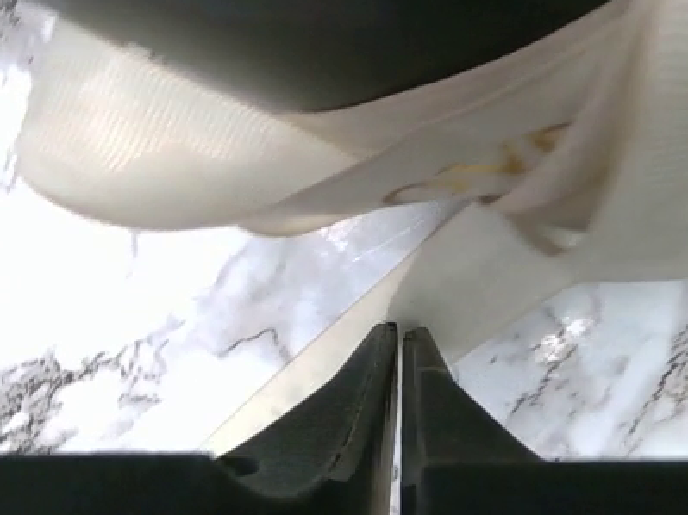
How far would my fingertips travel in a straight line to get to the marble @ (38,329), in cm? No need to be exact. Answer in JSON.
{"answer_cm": 10}
